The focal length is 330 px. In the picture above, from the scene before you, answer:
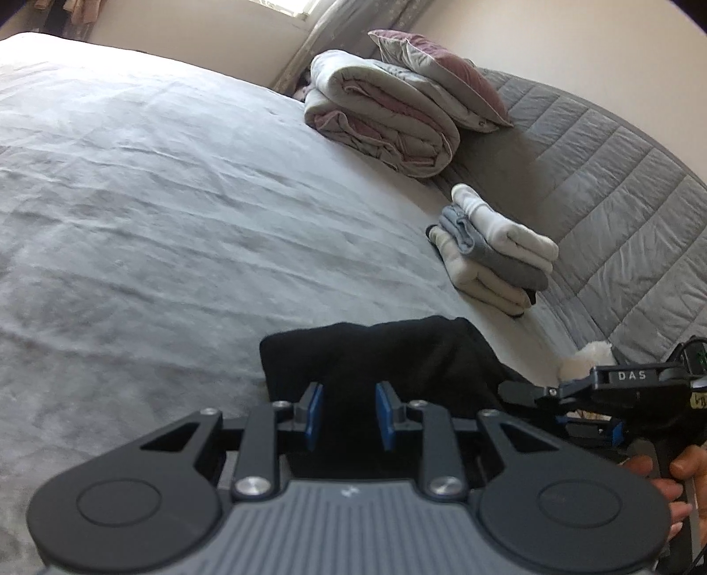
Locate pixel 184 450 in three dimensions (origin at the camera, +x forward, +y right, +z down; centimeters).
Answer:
(6.9, -4.1, 3.4)

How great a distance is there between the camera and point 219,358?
7.48 inches

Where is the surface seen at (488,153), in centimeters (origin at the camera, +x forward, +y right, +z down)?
(99.1, 48.9, -55.4)

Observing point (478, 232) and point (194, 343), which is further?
point (478, 232)

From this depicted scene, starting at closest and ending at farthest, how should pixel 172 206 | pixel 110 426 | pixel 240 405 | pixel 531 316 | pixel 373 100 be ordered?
pixel 110 426
pixel 240 405
pixel 172 206
pixel 531 316
pixel 373 100

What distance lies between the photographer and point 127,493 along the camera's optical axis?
50 millimetres

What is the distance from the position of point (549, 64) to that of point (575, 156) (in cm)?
58.5

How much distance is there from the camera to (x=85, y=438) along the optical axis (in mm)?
110

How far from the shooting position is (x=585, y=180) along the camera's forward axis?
2.359 feet

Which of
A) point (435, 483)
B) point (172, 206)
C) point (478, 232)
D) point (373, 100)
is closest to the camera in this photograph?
point (435, 483)

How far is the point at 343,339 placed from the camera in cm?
19.1

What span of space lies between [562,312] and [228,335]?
76.1cm

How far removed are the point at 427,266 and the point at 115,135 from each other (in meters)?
0.489

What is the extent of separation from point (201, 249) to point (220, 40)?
7.346 ft

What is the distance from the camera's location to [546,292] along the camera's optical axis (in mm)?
722

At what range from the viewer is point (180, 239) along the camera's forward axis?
0.245 metres

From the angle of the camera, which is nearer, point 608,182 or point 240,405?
point 240,405

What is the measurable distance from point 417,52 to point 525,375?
1.038 meters

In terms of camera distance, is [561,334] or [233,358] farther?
[561,334]

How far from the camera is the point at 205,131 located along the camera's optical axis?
445 mm

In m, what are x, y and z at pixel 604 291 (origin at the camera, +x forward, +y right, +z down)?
(0.626, 0.623, -0.049)

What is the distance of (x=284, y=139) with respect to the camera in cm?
62.5

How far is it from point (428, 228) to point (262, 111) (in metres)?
0.557
